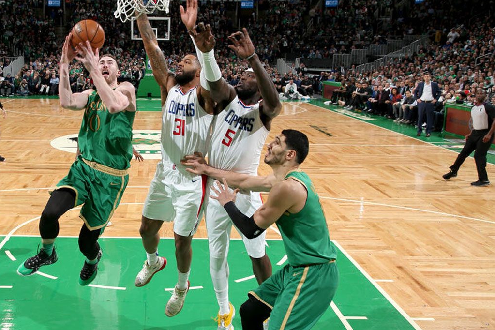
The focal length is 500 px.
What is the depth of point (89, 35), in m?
4.238
